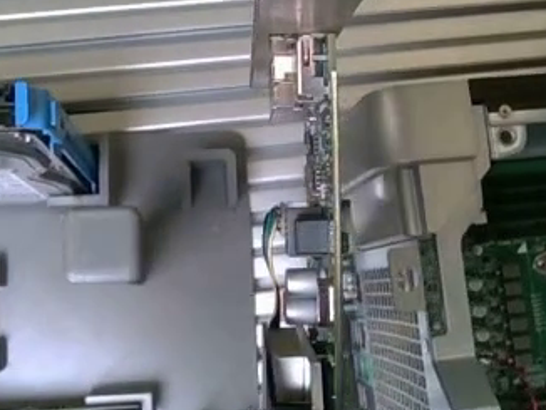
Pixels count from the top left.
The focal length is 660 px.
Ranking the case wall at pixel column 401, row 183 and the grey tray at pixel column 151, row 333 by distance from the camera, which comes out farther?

The grey tray.

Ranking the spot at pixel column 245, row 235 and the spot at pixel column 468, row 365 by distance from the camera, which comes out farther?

The spot at pixel column 245, row 235.

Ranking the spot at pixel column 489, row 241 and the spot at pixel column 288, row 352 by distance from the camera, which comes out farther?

The spot at pixel column 489, row 241.

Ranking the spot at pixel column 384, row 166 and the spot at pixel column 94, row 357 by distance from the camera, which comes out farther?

The spot at pixel column 94, row 357.

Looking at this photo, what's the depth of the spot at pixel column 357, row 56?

42.3 centimetres.

